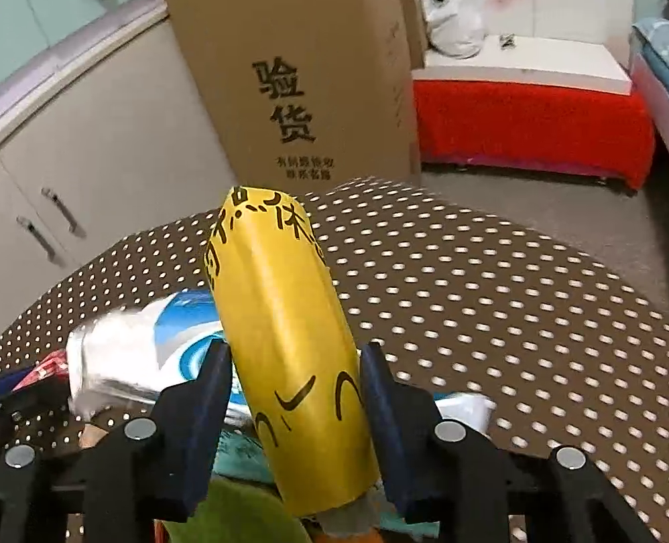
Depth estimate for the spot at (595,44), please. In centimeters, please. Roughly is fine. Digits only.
106
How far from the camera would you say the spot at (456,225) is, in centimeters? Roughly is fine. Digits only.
25
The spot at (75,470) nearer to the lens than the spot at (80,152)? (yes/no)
Yes.
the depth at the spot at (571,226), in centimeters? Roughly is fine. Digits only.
110
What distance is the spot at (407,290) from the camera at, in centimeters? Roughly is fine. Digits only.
22
